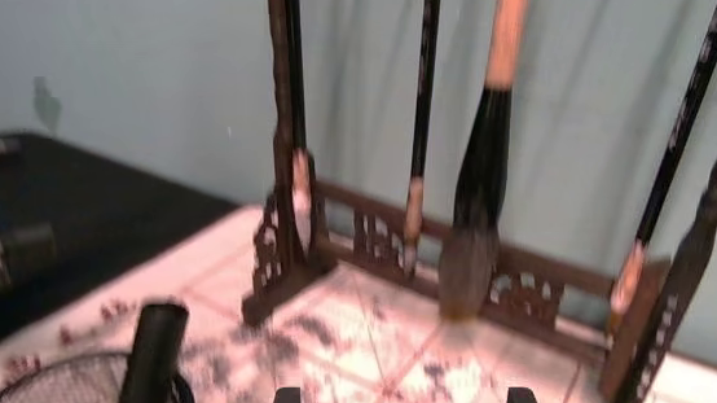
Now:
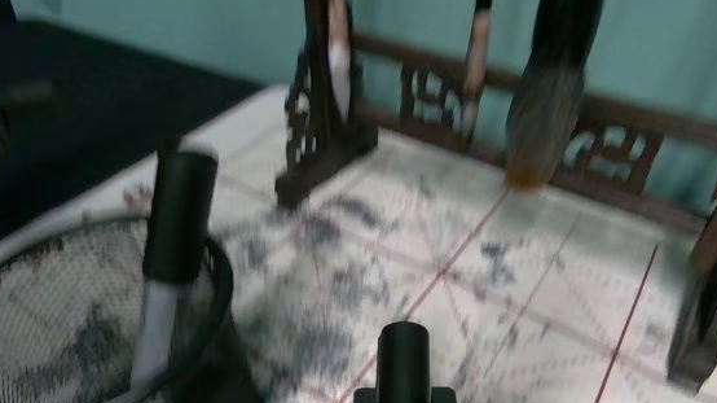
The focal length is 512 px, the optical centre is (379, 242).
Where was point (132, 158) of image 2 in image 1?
[111, 274]
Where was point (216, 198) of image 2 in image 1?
[187, 315]
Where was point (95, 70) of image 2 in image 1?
[83, 185]
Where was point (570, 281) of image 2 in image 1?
[500, 402]
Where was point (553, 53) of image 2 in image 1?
[470, 217]
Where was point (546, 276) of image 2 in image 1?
[480, 397]
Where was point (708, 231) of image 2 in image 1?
[608, 363]
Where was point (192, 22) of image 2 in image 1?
[177, 147]
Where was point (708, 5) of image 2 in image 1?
[605, 169]
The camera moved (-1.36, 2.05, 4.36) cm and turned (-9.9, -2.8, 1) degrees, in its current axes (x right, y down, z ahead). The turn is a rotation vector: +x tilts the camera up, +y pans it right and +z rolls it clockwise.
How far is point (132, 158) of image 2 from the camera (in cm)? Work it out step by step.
Same point in image 1: (111, 274)
Lens distortion: small
Corrected for the turn = (111, 274) rotated by (9.9, 2.8, -1) degrees = (141, 190)
Disparity in y = 190 - 158 = 32 px
Pixels from centre = 190 - 242 = -52 px
Depth = (focal length * move down - pixels from centre * move ahead) / disparity = (512 * 2.05 - (-52) * 4.36) / 32 = (1049.6 - (-226.72)) / 32 = 1276.32 / 32 = 39.9 cm
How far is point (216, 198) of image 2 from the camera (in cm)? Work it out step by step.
Same point in image 1: (187, 315)
Lens distortion: small
Corrected for the turn = (187, 315) rotated by (9.9, 2.8, -1) degrees = (217, 229)
Disparity in y = 229 - 198 = 31 px
Pixels from centre = 229 - 242 = -13 px
Depth = (focal length * move down - pixels from centre * move ahead) / disparity = (512 * 2.05 - (-13) * 4.36) / 31 = (1049.6 - (-56.68)) / 31 = 1106.28 / 31 = 35.7 cm
